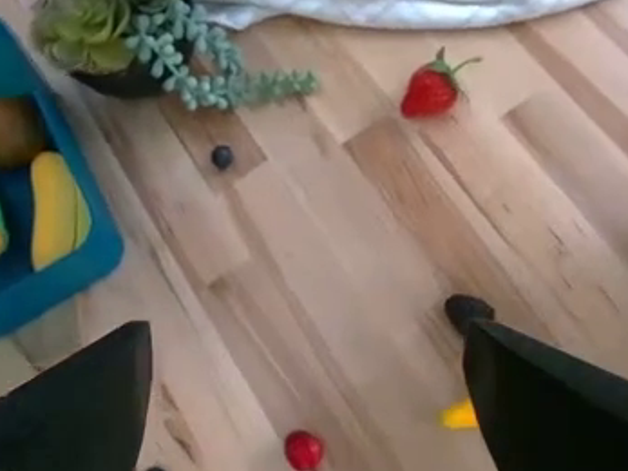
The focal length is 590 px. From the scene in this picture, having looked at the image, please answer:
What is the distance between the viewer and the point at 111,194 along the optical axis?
39.7 cm

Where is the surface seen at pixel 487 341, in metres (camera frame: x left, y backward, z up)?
(-0.028, -0.099, -0.017)

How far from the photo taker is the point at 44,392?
73 mm

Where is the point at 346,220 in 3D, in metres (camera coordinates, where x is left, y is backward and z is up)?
(-0.020, -0.376, 0.010)

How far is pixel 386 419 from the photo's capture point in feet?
1.116

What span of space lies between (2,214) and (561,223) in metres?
0.356

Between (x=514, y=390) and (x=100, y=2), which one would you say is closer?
(x=514, y=390)

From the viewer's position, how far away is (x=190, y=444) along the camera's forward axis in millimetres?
345

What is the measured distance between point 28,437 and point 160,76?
341 millimetres

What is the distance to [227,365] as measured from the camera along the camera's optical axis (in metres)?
0.357

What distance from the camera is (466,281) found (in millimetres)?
359

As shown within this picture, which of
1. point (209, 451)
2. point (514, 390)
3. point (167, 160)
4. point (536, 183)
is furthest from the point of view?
point (167, 160)

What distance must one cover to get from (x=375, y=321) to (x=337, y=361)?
0.108 ft

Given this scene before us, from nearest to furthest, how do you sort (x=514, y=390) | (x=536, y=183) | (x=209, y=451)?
(x=514, y=390)
(x=209, y=451)
(x=536, y=183)

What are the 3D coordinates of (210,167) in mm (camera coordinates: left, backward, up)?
(71, -395, 46)

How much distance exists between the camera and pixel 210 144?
400 mm

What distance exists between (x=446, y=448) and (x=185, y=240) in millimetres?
203

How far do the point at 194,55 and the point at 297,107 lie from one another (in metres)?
0.085

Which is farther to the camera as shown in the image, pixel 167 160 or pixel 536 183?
pixel 167 160

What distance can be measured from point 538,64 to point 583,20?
4.3 cm

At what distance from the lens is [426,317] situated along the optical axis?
0.354 m

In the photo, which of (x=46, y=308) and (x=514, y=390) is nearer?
(x=514, y=390)

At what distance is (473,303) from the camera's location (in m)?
0.338
